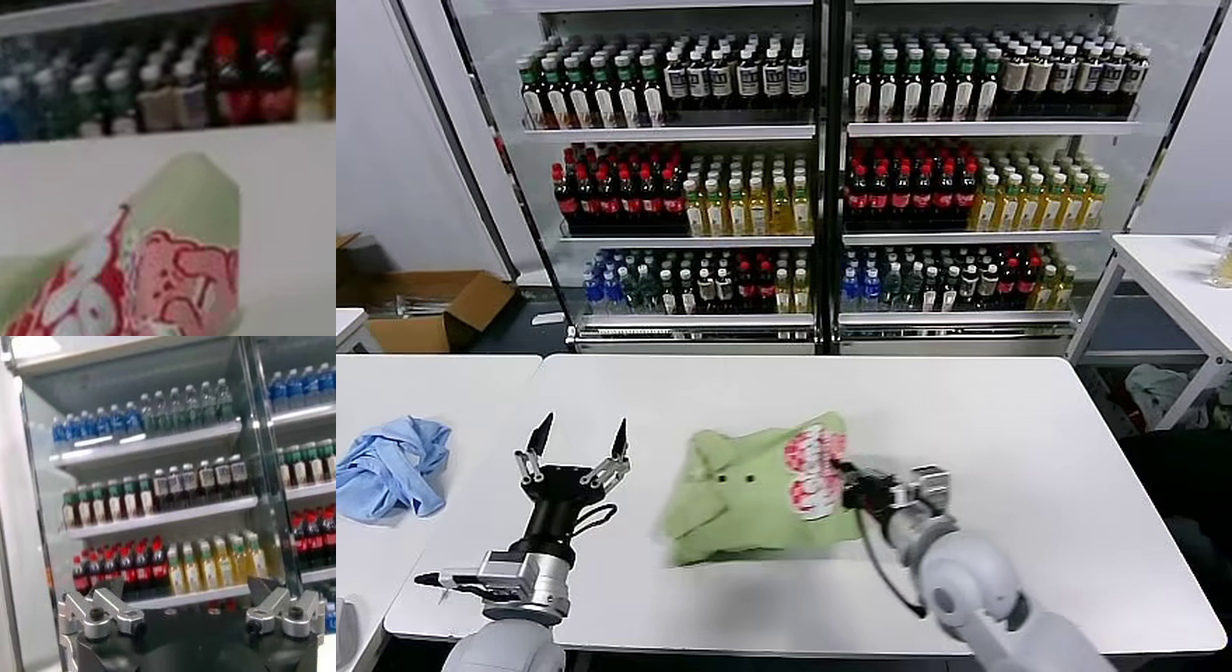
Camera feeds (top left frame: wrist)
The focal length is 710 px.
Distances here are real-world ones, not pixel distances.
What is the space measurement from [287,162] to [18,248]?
0.622ft

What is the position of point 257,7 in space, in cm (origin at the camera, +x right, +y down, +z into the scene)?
(16.7, -29.9, 136.8)

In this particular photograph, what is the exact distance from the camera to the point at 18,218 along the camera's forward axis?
0.501m

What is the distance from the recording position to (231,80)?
4.245 feet

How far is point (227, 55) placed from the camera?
1.305m

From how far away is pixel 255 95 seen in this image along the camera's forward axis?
51.15 inches

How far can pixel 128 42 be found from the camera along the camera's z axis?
1527 mm

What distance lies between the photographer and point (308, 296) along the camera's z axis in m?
0.363

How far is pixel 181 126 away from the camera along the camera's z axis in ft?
4.500

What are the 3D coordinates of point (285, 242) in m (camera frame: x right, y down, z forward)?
(0.067, 0.043, 0.406)

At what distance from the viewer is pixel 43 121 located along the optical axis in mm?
1492

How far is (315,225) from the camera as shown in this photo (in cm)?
41.4

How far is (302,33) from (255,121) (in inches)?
7.38

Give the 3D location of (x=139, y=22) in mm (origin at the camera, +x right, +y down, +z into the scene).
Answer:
(-63, -302, 1511)
